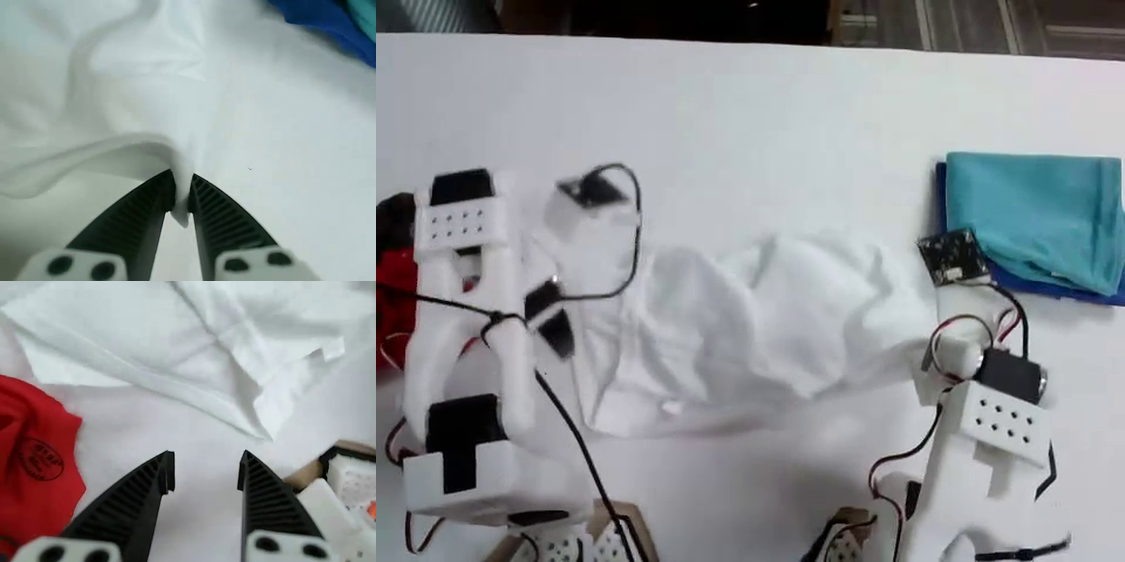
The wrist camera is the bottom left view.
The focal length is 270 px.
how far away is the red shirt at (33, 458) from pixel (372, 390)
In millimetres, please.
roughly 242 millimetres

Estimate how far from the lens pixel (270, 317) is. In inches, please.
roughly 6.5 inches

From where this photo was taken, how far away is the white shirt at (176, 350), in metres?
roughly 0.168 metres

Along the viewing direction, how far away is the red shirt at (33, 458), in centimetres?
roughly 17.1 centimetres

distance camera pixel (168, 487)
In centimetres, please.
roughly 12.6 centimetres

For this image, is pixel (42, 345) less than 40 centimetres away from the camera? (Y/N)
Y

